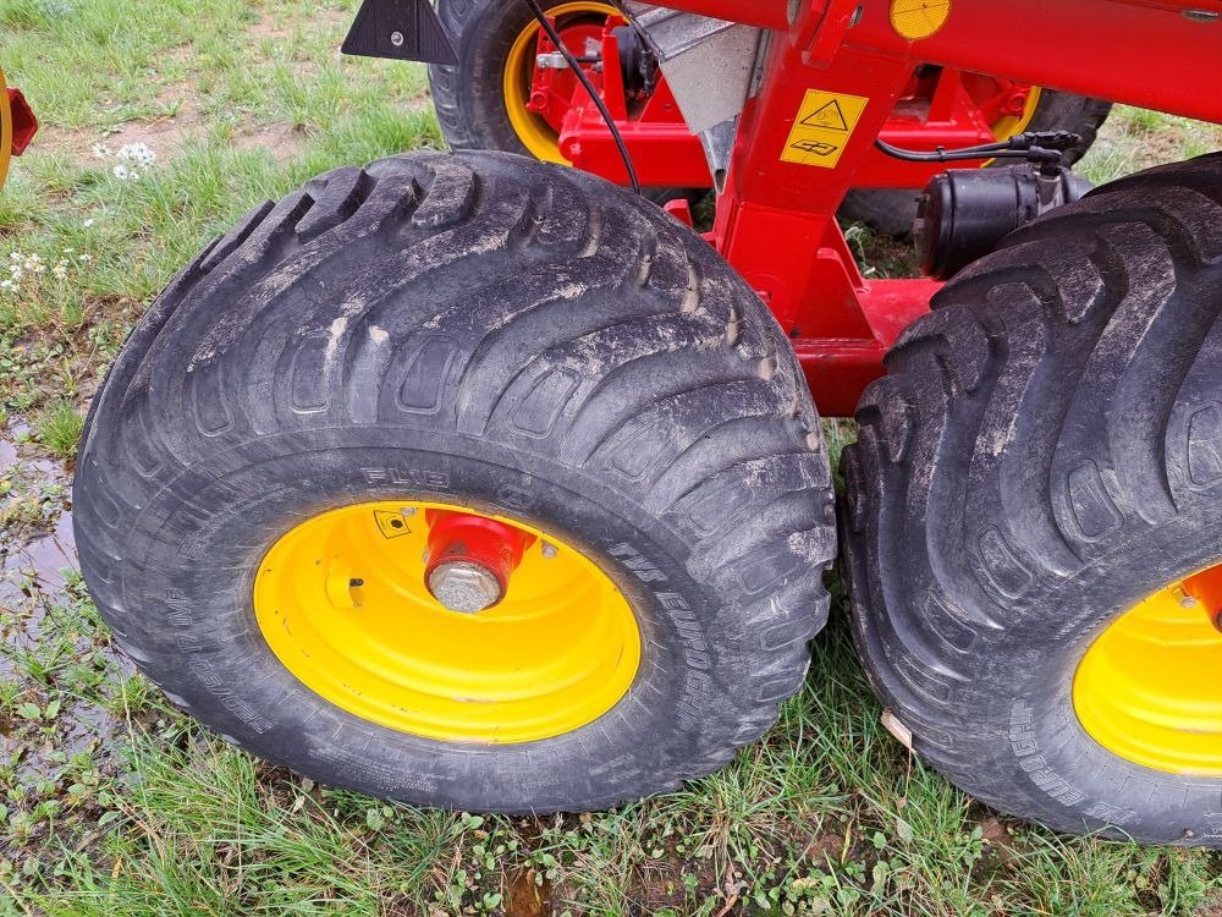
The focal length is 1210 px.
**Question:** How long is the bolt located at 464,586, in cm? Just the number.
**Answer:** 11.8

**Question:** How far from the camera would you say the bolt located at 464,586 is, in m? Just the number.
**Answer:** 1.951

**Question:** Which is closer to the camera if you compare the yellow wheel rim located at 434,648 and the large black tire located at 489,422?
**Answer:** large black tire

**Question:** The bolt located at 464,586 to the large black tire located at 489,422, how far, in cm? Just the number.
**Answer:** 40.9

